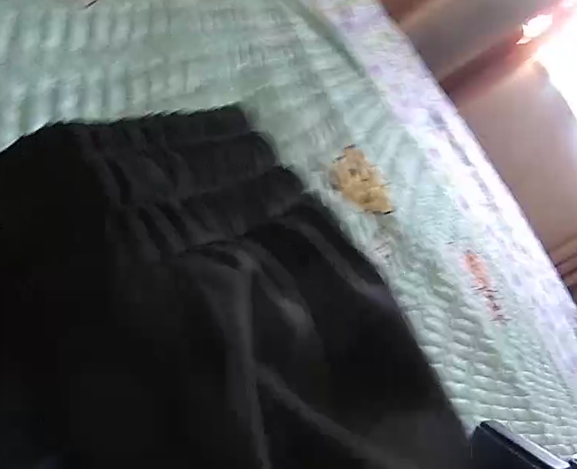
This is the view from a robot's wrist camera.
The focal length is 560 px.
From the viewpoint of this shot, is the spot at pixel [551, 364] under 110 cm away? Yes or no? Yes.
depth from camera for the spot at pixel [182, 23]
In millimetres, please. I'd say 405 mm.
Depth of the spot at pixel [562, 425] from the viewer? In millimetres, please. It's roughly 728 mm from the lens.
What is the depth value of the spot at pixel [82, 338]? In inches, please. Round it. It's about 5 in away.
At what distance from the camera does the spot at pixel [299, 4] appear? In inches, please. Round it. It's 29 in away.
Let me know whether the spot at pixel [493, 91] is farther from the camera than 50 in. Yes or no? Yes.
